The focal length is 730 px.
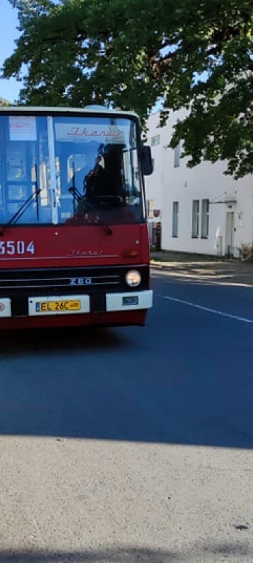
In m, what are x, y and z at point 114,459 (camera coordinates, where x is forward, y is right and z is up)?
(5.04, -0.08, -1.22)

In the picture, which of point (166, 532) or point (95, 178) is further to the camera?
point (95, 178)

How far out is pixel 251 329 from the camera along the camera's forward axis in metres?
11.2

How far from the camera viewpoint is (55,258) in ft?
27.8

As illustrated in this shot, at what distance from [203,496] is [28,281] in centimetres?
446

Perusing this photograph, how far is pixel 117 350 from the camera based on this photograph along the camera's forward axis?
366 inches

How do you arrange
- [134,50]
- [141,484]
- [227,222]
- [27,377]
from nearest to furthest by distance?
[141,484]
[27,377]
[134,50]
[227,222]

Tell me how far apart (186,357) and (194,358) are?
11 centimetres

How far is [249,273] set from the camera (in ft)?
81.1

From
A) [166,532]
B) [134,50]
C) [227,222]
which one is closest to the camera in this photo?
[166,532]

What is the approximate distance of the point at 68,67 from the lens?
74.1 ft

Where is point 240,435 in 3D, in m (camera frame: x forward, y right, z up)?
(5.60, 0.86, -1.17)

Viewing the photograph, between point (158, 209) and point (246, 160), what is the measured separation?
884 inches

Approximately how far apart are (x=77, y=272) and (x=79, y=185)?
103cm

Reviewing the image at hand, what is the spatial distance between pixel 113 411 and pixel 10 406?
0.95 metres

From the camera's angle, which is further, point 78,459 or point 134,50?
point 134,50

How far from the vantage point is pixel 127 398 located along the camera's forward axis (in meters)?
6.71

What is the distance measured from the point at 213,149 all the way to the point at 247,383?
65.1ft

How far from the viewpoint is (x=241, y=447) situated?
5304 mm

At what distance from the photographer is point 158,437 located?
5.55 metres

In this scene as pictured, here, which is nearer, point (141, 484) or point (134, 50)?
point (141, 484)

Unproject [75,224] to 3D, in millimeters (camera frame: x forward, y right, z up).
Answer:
(8593, -599, 666)

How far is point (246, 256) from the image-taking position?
33012 mm
